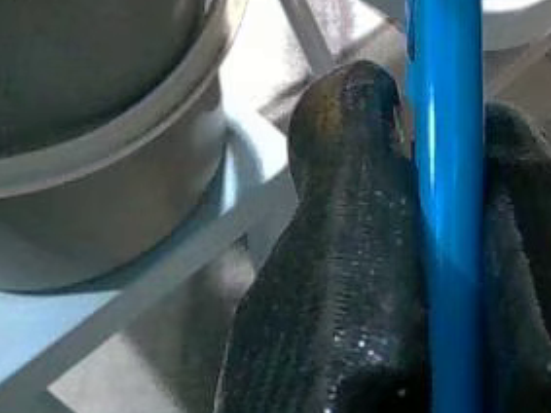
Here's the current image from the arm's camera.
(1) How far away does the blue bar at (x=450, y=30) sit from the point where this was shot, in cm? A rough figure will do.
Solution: About 7 cm.
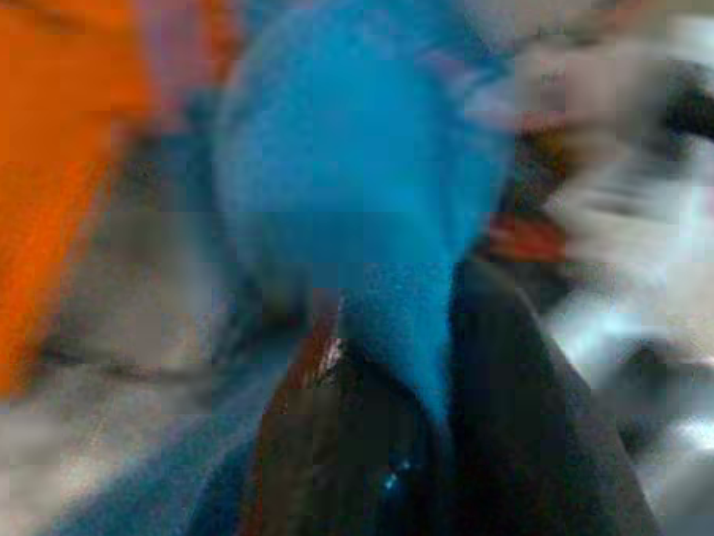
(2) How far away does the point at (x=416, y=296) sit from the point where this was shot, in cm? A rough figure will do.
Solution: About 7 cm.
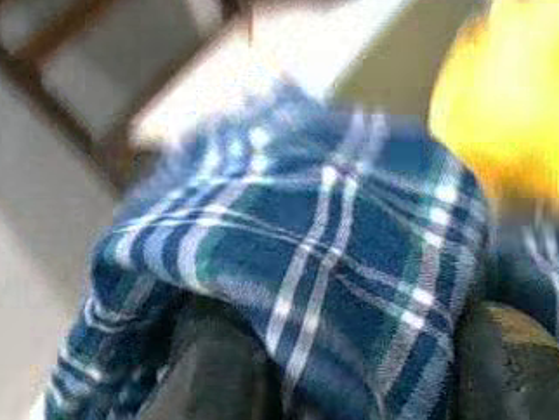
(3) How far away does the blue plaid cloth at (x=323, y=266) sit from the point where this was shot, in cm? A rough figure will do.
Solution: About 8 cm.
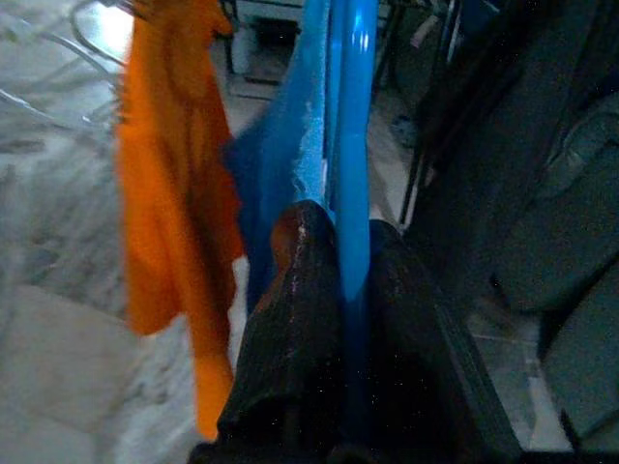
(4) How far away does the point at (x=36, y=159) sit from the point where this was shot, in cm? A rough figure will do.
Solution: About 110 cm.
